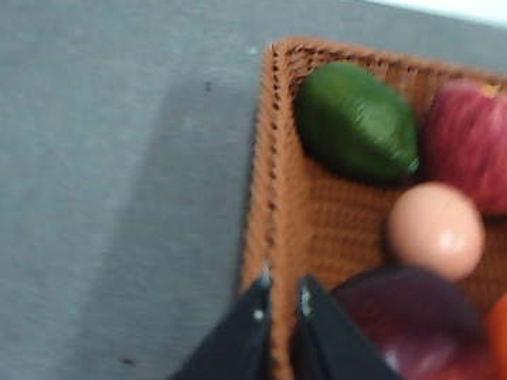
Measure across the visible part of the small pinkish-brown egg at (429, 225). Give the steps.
Actual size ≈ 4.5 cm
Edge pixels: (391, 212), (483, 245)
Size in pixels = √((483 - 391)² + (245 - 212)²) = 98 px
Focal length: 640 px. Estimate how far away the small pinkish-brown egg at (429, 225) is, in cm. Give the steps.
Distance = focal length · actual size / size in pixels = 640 · 4.5 / 98 = 29.4 cm
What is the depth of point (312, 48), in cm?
40.9
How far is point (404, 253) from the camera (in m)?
0.30
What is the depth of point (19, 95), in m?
0.41
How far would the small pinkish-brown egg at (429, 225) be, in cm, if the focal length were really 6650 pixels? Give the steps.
Distance = focal length · actual size / size in pixels = 6650 · 4.5 / 98 = 305.4 cm
